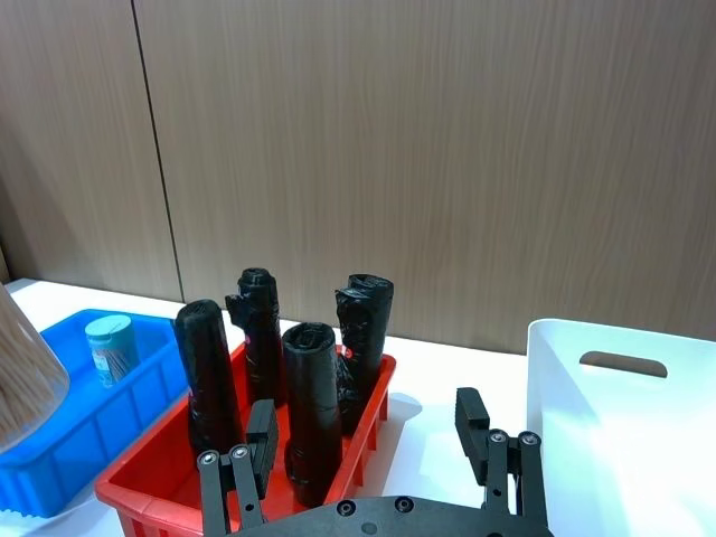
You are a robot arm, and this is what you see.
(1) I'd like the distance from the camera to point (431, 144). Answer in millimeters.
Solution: Roughly 541 mm.
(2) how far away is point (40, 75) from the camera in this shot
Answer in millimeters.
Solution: Roughly 682 mm.
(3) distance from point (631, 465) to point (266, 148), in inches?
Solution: Roughly 22.1 in.
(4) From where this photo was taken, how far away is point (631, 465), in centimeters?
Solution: Roughly 41.9 cm.
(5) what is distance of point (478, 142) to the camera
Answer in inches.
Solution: Roughly 20.6 in.
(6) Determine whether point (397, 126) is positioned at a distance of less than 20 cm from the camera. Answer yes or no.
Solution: No.
